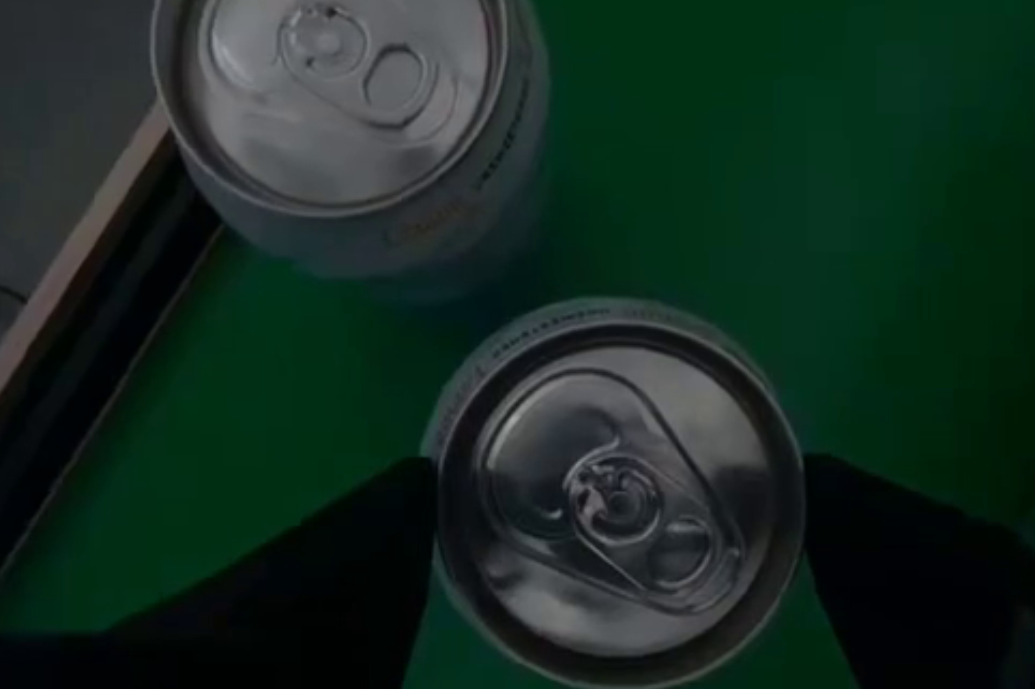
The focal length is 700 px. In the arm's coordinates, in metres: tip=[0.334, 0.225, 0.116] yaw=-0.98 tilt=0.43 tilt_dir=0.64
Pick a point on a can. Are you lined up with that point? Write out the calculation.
Can: at (610, 445)
Where the gripper would land: (610, 492)
Offset right in the image ≈ -0.001 m
Offset up in the image ≈ 0.008 m
Image right, in the arm's axes = (cos(yaw), sin(yaw)) = (cos(-0.98), sin(-0.98)) = (0.557, -0.830)
Image up, in the arm's axes = (-sin(yaw), cos(yaw)) = (0.830, 0.557)
Move = offset right × image right + offset up × image up = -0.001 × (0.557, -0.830) + 0.008 × (0.830, 0.557) = (0.006, 0.005) m
Target = tip + move = (0.334, 0.225) + (0.006, 0.005) = (0.340, 0.230) m
Distance to move = √(0.006² + 0.005²) = 0.008 m
Lined up (within 0.02 m)? 0.008 < 0.02, so yes
